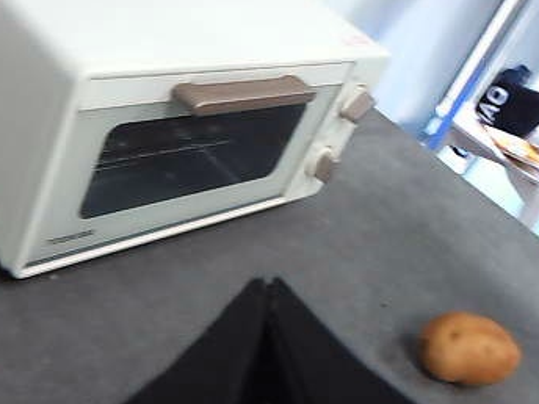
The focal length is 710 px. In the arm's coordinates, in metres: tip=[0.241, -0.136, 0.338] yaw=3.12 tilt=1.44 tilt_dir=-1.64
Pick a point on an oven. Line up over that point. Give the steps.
Oven: pixel (137, 102)
Where the gripper would land: below the picture
Offset right in the picture: about -0.042 m
Offset up in the picture: about 0.339 m
Picture right, in the arm's axes = (cos(yaw), sin(yaw)) = (cos(3.12), sin(3.12)) = (-1.000, 0.022)
Picture up, in the arm's axes = (-sin(yaw), cos(yaw)) = (-0.022, -1.000)
Move = offset right * picture right + offset up * picture up = -0.042 * (-1.000, 0.022) + 0.339 * (-0.022, -1.000) = (0.035, -0.340) m
Target = tip + move = (0.241, -0.136) + (0.035, -0.340) = (0.276, -0.476) m
Distance to move = sqrt(0.035^2 + (-0.340)^2) = 0.342 m
Lined up before the move (within 0.02 m)? 0.342 >= 0.02, so no
